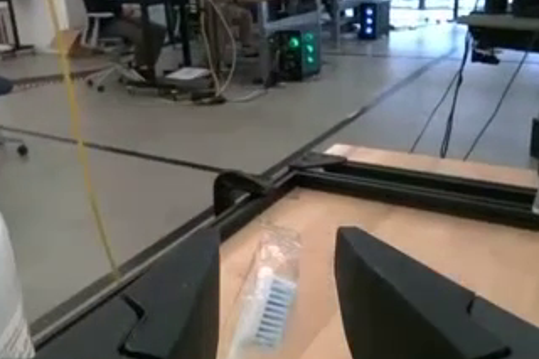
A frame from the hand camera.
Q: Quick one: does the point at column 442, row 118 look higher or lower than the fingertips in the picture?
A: higher
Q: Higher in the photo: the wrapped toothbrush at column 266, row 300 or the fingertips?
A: the fingertips
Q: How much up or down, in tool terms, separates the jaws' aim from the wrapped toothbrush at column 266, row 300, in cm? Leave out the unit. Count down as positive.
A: 7.0
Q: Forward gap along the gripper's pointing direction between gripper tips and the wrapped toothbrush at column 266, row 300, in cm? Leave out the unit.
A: 8.1
